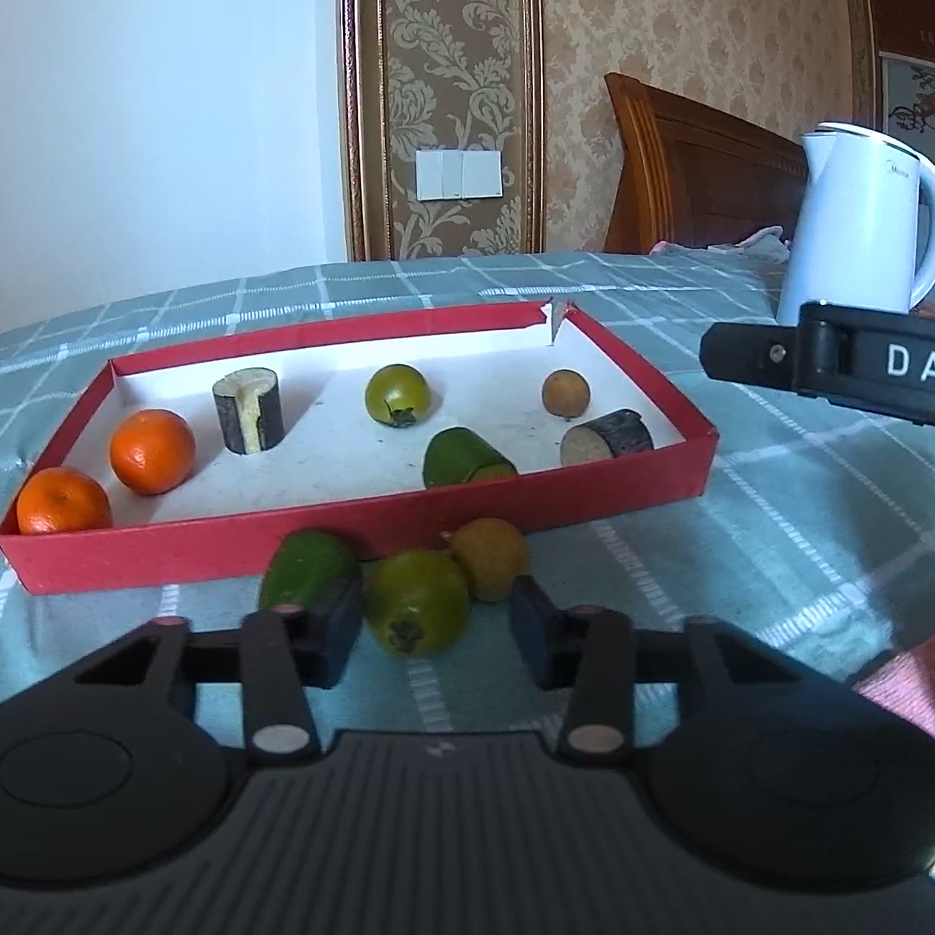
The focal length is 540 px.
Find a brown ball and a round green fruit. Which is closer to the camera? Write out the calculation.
Brown ball: at (565, 393), depth ≈ 27.8 cm
Round green fruit: at (417, 601), depth ≈ 14.9 cm
Comparison: 14.9 < 27.8
Closer: round green fruit
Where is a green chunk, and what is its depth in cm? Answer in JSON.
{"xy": [464, 461], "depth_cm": 20.7}
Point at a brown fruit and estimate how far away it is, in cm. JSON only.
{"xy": [490, 565], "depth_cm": 17.3}
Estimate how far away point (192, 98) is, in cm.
63.0
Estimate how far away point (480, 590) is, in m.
0.175
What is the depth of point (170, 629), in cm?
8.5
